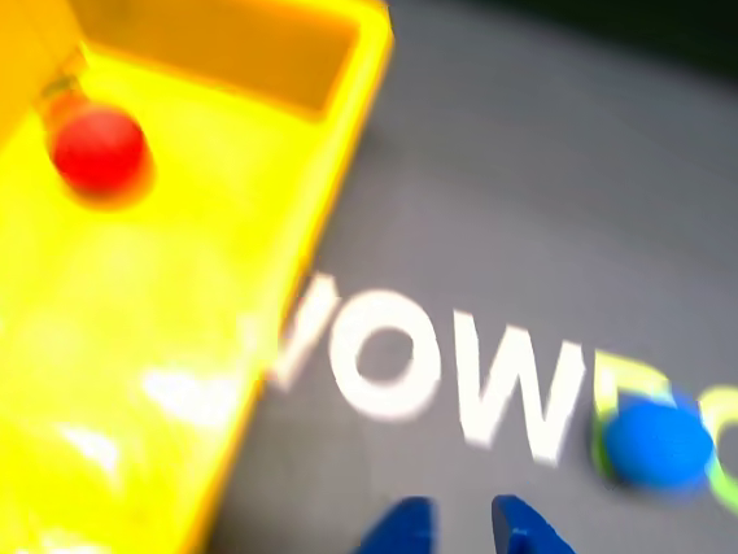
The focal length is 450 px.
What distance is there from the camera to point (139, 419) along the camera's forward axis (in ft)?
0.567

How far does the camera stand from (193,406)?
177 mm

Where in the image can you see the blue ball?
[654, 443]

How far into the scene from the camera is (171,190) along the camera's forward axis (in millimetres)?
209

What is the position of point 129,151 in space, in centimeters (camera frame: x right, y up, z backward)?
(-10.5, 5.5, -19.5)

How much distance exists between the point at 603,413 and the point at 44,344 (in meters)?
0.245

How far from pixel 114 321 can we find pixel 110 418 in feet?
0.128

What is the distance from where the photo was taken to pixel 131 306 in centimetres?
18.8

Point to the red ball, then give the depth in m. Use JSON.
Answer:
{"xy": [100, 148], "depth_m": 0.189}

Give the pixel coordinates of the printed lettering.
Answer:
[433,378]

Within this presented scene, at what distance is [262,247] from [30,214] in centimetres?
10.1

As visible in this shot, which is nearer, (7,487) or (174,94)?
(7,487)

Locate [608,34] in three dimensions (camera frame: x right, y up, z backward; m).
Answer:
(0.168, 0.170, -0.322)

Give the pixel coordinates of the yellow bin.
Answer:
[354, 109]

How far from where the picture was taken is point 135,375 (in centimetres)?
17.8

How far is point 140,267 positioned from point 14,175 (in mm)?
73

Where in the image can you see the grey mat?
(555, 184)

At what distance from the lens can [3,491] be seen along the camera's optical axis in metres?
0.157

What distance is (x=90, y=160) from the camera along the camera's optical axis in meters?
0.188

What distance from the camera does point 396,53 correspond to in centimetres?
28.3
